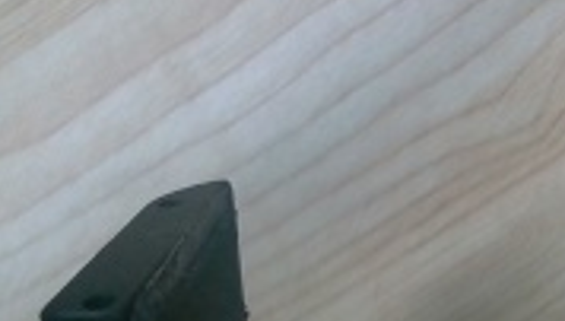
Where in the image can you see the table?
<379, 55>
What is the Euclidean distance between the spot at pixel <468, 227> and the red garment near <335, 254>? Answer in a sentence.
I don't see any red garment in this image.
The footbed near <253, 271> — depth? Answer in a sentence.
I'd need a view that shows the footbed, and this one doesn't.
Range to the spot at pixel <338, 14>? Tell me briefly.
Roughly 15.4 cm from the viewpoint.
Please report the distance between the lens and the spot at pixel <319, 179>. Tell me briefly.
Estimated at 14.6 cm.
